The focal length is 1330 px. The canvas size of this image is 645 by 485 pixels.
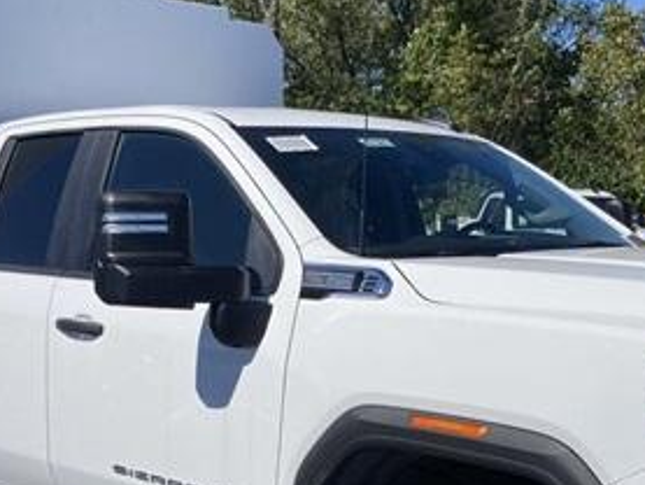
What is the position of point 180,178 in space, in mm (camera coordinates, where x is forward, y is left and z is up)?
(4575, 482, 215)

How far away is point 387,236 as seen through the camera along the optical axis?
4.11 meters

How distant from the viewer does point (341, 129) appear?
4.71 m

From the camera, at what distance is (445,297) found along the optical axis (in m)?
3.53

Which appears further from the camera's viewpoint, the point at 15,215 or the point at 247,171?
the point at 15,215

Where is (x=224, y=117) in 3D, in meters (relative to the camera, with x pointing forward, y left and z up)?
(4.59, 0.33, 0.42)

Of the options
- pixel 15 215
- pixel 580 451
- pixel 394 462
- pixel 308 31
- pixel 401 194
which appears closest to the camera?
pixel 580 451

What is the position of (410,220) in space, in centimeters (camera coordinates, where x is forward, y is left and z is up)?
(429, -28, 7)

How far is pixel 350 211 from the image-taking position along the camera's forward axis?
13.8 feet

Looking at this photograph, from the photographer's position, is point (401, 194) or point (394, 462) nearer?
point (394, 462)

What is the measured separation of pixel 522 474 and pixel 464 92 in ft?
68.5

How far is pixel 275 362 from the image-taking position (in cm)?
387

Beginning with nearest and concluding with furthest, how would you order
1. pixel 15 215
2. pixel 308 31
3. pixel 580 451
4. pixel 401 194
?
pixel 580 451 → pixel 401 194 → pixel 15 215 → pixel 308 31

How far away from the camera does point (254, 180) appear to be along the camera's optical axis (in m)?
4.22

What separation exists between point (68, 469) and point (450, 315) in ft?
6.12

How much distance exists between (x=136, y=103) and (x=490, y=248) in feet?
8.27

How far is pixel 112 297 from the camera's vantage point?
3.78 metres

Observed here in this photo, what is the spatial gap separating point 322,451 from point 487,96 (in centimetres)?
2100

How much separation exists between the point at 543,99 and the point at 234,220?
21.5 m

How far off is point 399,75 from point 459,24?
2.20 metres

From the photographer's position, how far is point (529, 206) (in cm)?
475

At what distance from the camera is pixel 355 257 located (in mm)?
3877

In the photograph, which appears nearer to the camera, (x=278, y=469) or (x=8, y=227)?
(x=278, y=469)
